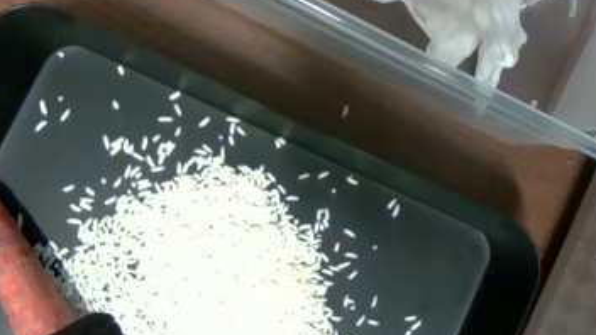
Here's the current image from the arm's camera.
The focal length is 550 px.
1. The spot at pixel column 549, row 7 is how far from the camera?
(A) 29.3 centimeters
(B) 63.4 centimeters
A
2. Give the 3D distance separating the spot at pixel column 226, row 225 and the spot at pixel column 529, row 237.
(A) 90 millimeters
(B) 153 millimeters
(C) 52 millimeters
B
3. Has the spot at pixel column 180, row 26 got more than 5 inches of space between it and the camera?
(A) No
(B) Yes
B
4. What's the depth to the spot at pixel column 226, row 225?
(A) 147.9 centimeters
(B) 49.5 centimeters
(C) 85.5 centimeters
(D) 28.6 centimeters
D
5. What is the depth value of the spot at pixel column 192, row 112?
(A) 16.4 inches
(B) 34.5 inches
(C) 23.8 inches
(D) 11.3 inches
D
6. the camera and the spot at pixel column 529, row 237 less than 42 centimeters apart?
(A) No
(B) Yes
B
